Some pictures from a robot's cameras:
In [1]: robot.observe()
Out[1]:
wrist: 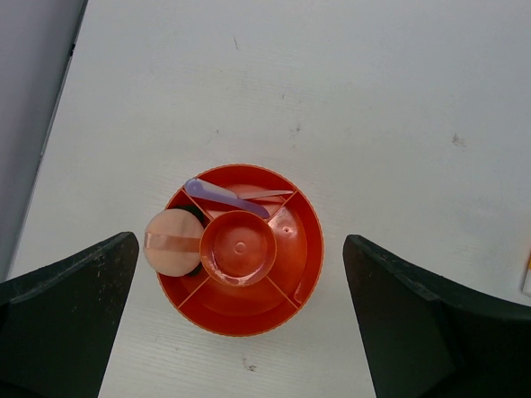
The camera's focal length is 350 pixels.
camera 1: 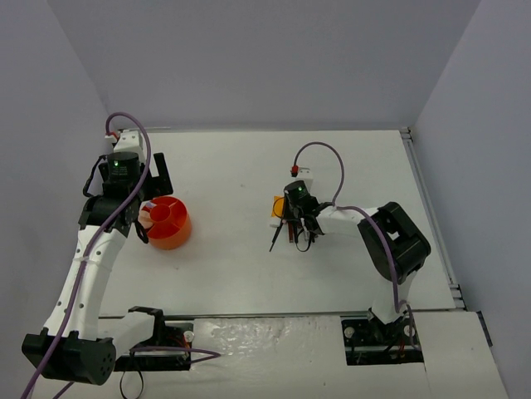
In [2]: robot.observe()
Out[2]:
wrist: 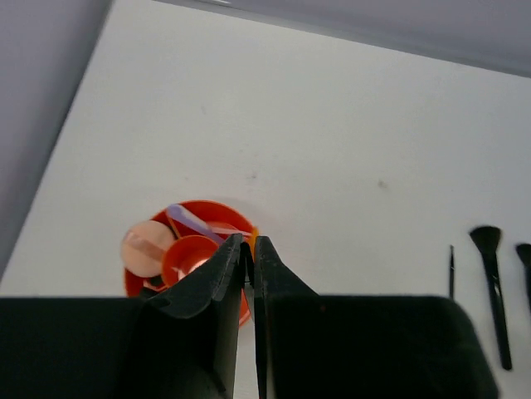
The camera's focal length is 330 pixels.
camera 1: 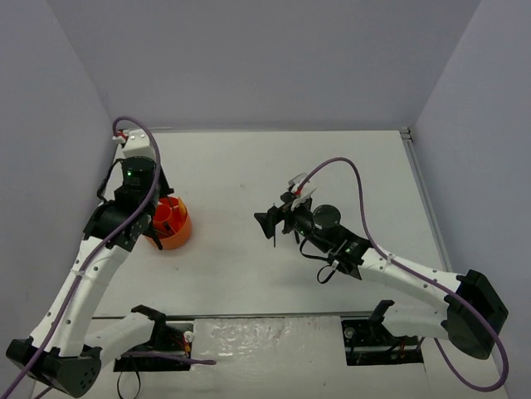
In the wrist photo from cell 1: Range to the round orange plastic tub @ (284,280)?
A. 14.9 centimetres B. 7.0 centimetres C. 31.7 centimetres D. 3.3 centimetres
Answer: C
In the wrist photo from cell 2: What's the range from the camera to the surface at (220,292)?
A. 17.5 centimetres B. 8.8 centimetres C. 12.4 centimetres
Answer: B
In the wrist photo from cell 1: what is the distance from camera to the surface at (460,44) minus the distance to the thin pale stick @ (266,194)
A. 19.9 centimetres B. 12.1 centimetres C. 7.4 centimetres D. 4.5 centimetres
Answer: B
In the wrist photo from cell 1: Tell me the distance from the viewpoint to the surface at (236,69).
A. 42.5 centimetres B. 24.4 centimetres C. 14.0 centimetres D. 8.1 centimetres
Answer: A
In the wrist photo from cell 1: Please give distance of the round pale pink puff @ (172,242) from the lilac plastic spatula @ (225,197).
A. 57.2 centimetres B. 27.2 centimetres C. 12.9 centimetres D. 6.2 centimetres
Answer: D
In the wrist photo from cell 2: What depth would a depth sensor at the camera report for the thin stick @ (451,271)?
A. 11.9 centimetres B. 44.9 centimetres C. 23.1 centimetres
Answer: B
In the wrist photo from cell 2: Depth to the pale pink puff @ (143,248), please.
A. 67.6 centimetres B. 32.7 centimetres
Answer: B
